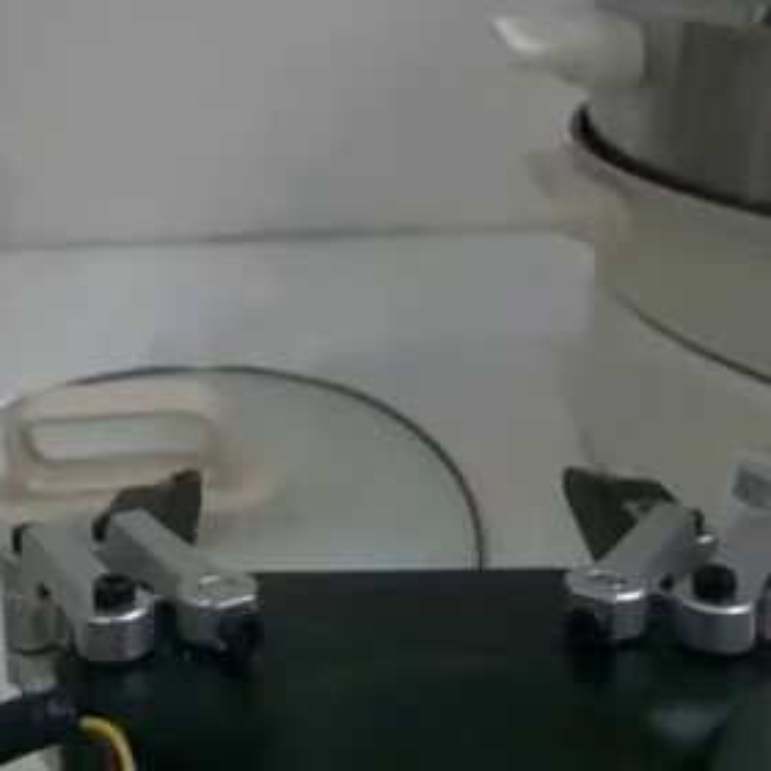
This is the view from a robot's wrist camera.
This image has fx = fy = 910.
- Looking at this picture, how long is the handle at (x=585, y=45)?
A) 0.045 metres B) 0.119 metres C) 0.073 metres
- A
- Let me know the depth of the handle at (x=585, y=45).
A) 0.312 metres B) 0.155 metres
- A
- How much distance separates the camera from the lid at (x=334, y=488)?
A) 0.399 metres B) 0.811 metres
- A
